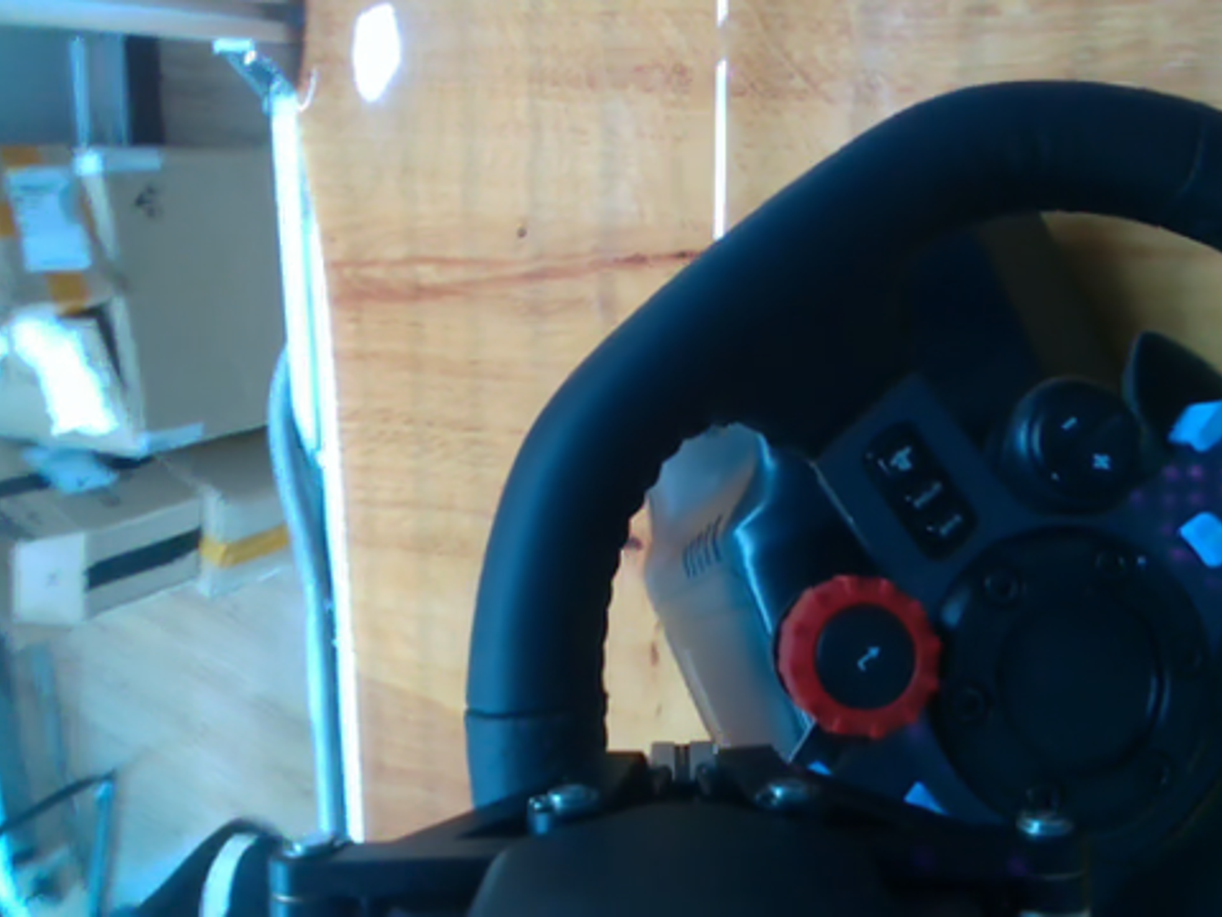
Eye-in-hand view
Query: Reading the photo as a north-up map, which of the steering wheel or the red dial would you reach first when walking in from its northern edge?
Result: The steering wheel
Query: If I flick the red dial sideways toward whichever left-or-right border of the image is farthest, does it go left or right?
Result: Left
